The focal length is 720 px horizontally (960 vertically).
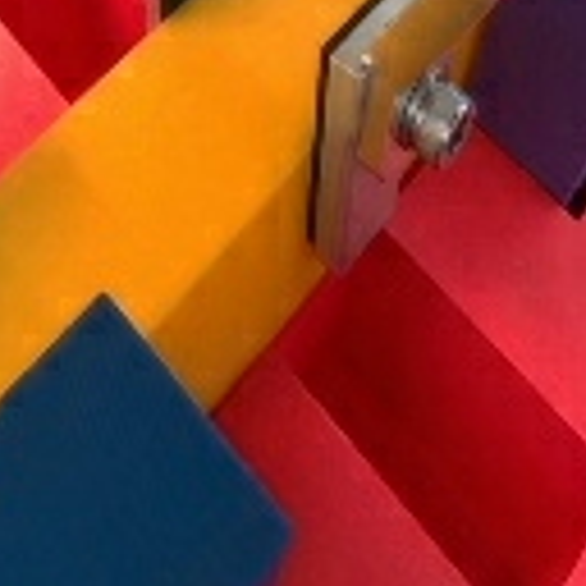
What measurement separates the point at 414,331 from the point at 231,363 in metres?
0.052

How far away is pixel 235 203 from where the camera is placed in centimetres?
11.5

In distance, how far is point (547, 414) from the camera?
15.0 centimetres

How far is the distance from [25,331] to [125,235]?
0.019 meters

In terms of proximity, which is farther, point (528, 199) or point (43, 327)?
point (528, 199)

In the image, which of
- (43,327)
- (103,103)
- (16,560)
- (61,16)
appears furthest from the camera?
(61,16)

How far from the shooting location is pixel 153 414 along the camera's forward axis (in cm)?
7.7

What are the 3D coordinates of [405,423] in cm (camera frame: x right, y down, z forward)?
(2.9, 2.6, 18.9)

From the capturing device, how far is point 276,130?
0.123 m

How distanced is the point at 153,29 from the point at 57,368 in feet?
0.267

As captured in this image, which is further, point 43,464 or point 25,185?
point 25,185

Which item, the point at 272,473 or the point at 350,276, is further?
the point at 350,276

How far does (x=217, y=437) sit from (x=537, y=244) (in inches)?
4.25

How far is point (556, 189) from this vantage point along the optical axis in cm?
16.6

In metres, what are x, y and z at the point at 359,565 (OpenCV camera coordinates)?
(0.012, 0.037, 0.130)

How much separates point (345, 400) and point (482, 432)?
37 mm

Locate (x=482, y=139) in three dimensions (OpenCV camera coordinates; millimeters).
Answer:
(44, -27, 173)

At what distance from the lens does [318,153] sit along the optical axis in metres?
0.123

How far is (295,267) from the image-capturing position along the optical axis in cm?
13.9

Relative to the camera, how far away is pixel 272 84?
12.7cm

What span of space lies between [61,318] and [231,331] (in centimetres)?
3.4

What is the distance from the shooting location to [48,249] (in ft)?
0.356

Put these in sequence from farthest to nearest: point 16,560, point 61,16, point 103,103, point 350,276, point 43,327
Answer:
point 61,16 > point 350,276 > point 103,103 > point 43,327 > point 16,560
